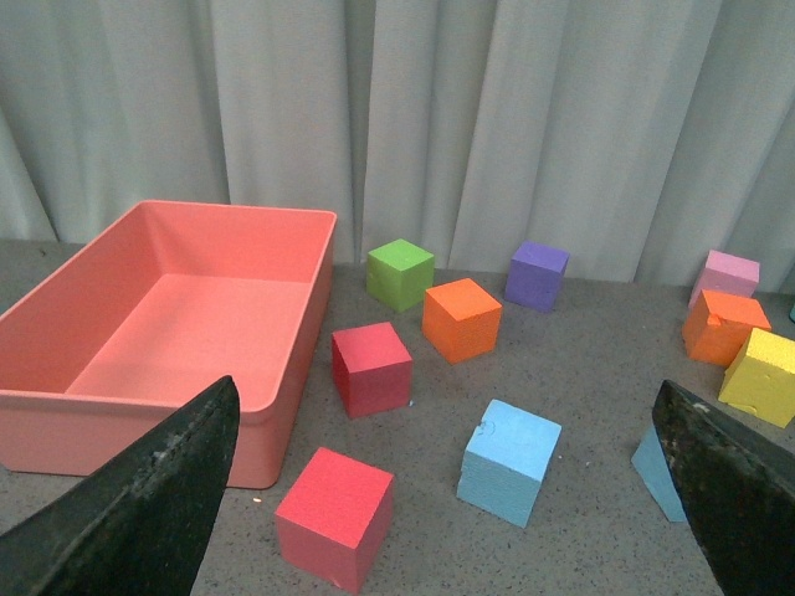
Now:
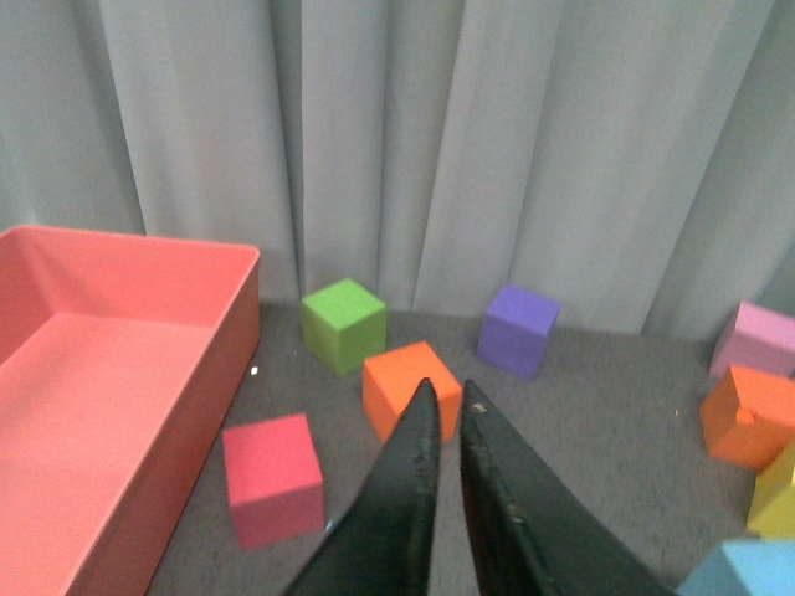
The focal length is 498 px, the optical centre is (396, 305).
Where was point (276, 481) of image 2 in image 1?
[379, 359]
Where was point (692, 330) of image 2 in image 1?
[674, 277]
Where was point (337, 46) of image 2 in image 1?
[397, 56]
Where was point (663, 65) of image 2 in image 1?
[641, 64]
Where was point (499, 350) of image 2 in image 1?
[523, 290]
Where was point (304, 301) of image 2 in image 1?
[369, 254]
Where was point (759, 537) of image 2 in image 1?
[726, 403]
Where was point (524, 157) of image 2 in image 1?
[538, 138]
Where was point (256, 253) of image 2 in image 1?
[334, 216]
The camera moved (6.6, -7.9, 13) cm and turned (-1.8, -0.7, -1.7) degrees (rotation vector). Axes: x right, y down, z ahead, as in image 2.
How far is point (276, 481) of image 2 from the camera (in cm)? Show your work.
Match in image 1: (379, 359)
Lens distortion: small
Corrected for the turn = (379, 359) rotated by (1.8, 0.7, 1.7) degrees = (384, 343)
Parallax in y = 343 - 481 = -138 px
Pixels from centre = 343 - 305 = 38 px
Depth = (focal length * move down - pixels from centre * move ahead) / parallax = (498 * (-7.9) - 38 * 13) / (-138) = (-3934.2 - 494) / (-138) = -4428.2 / (-138) = 32.1 cm
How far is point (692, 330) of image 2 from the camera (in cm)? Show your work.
Match in image 1: (674, 277)
Lens distortion: small
Corrected for the turn = (674, 277) rotated by (1.8, 0.7, 1.7) degrees = (684, 269)
Parallax in y = 269 - 330 = -61 px
Pixels from centre = 269 - 305 = -36 px
Depth = (focal length * move down - pixels from centre * move ahead) / parallax = (498 * (-7.9) - (-36) * 13) / (-61) = (-3934.2 - (-468)) / (-61) = -3466.2 / (-61) = 56.8 cm
